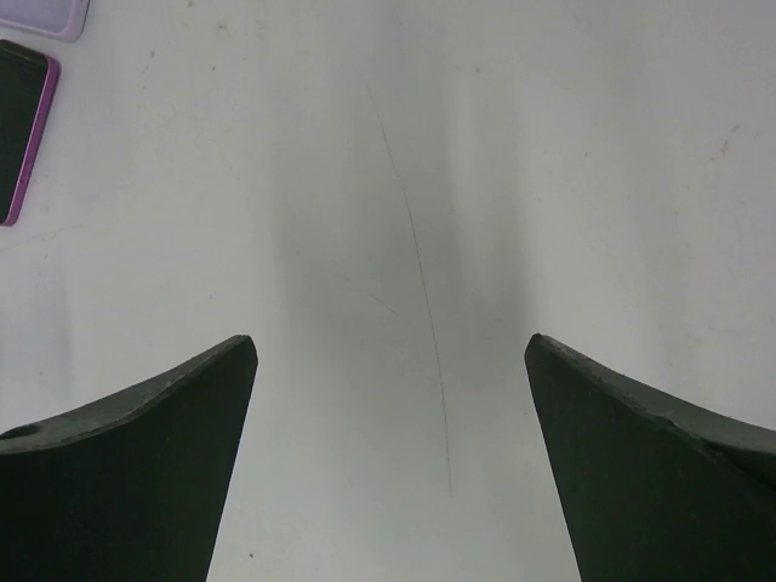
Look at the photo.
The gripper backs away from the pink phone case @ (50,85) by moving to the right.
As viewed by the camera, the gripper fingers sit, relative to the purple-edged phone @ (28,72), on the right.
